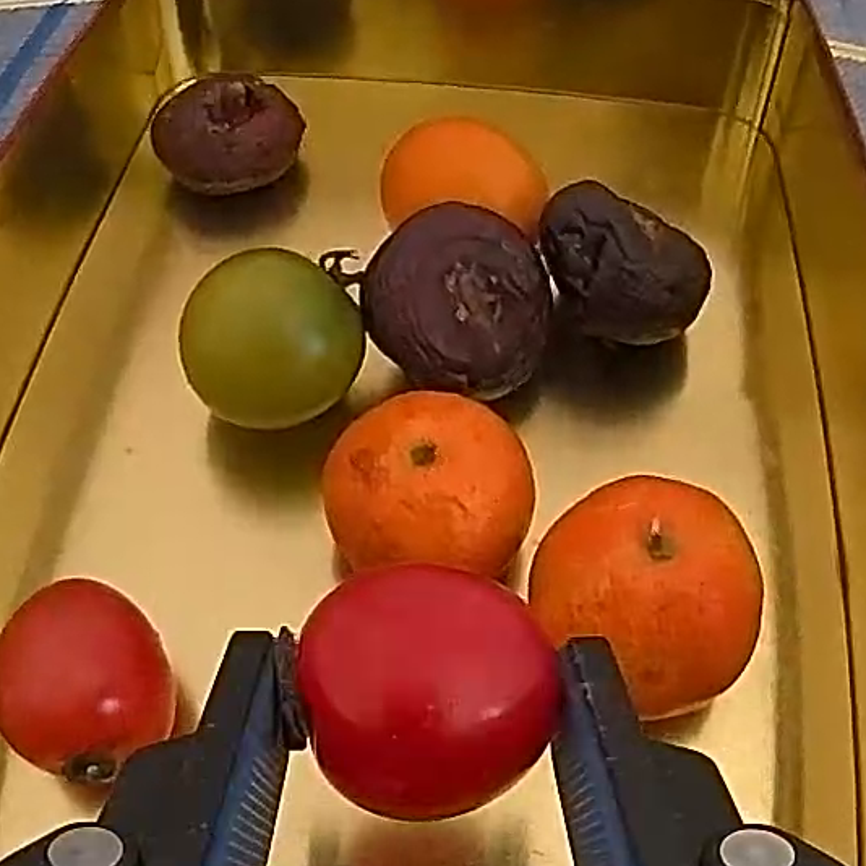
Tell me whether the green tomato near <268, 339> has to head closer to the camera or farther from the camera to reach the red tomato near <427, 688>. -> closer
Relative to the red tomato near <427, 688>, where is the gold tin near <832, 214> along the camera's left/right, up/down and forward/back axes? -> 9.0 cm to the right, 7.1 cm up, 9.7 cm forward
Estimate the width of the green tomato near <268, 339>: is it above 1.4 cm? (yes/no) -> yes
To reach the gold tin near <832, 214>, does the green tomato near <268, 339> need to go left or right, judging by the image? -> right
Tell me if the green tomato near <268, 339> is up or down from the red tomato near <427, 688> in this photo. -> up
